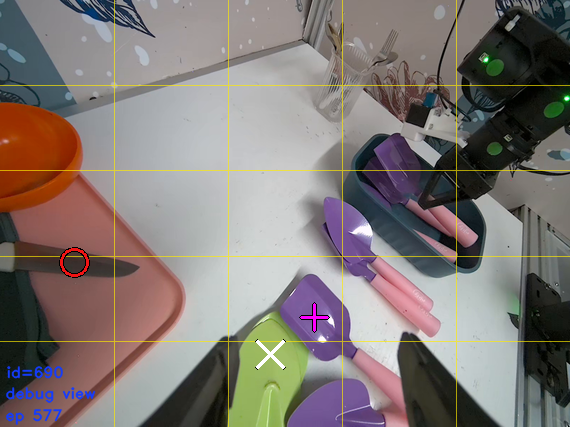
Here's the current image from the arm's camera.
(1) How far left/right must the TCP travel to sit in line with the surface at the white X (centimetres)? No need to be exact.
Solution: 5 cm to the left
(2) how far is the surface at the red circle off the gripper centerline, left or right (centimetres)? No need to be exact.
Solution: 24 cm to the left
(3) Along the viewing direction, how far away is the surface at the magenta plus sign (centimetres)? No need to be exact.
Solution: 27 cm
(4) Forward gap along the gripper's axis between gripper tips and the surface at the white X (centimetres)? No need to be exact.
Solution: 10 cm
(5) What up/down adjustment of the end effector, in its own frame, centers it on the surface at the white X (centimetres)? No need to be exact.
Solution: 15 cm down
